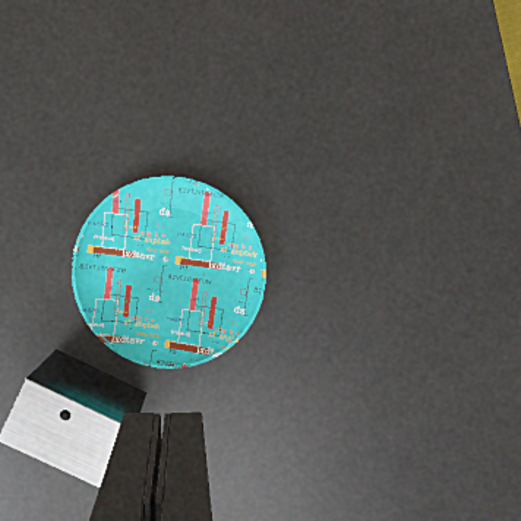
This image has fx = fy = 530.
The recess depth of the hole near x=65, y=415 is 11mm.
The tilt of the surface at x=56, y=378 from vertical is 0°.
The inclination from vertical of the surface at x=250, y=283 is 66°.
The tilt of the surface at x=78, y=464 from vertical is 90°.
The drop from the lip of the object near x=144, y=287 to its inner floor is 10mm.
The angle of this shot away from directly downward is 9°.
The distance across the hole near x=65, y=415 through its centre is 8mm.
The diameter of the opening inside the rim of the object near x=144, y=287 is 144mm.
